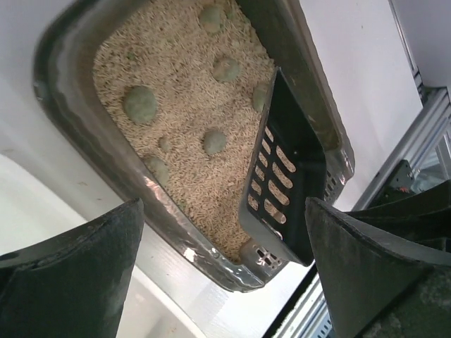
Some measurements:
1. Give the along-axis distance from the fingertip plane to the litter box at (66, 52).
The forward distance from the fingertips along the gripper's axis to the litter box at (66, 52) is 102 mm.
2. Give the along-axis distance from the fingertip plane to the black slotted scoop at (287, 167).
The forward distance from the fingertips along the gripper's axis to the black slotted scoop at (287, 167) is 67 mm.
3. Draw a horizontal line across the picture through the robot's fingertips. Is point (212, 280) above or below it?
In the picture, point (212, 280) is below the robot's fingertips.
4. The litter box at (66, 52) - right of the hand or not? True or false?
false
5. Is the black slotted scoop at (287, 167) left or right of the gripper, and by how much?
Seen from the wrist camera, the black slotted scoop at (287, 167) is offset from the fingertips by 52 mm right.
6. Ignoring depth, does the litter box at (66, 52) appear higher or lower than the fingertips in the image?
The litter box at (66, 52) is higher in the image.
